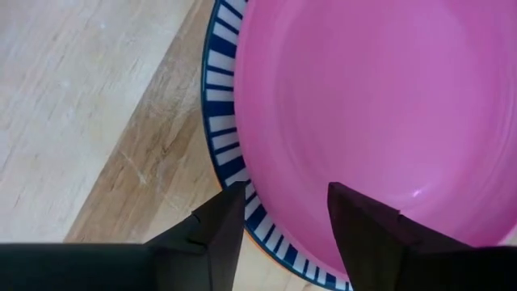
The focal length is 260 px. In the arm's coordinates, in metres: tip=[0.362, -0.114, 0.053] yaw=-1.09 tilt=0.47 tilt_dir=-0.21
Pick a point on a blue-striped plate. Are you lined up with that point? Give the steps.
Blue-striped plate: at (224, 23)
Spot straight below the gripper: (274, 189)
Offset right in the image ≈ -0.024 m
Offset up in the image ≈ 0.070 m
Image right, in the arm's axes = (cos(yaw), sin(yaw)) = (cos(-1.09), sin(-1.09)) = (0.462, -0.887)
Image up, in the arm's axes = (-sin(yaw), cos(yaw)) = (0.887, 0.462)
Move = offset right * image right + offset up * image up = -0.024 * (0.462, -0.887) + 0.070 * (0.887, 0.462) = (0.051, 0.054) m
Target = tip + move = (0.362, -0.114) + (0.051, 0.054) = (0.413, -0.060) m
Distance to move = sqrt(0.051^2 + 0.054^2) = 0.074 m
Lined up (within 0.02 m)? 0.074 >= 0.02, so no
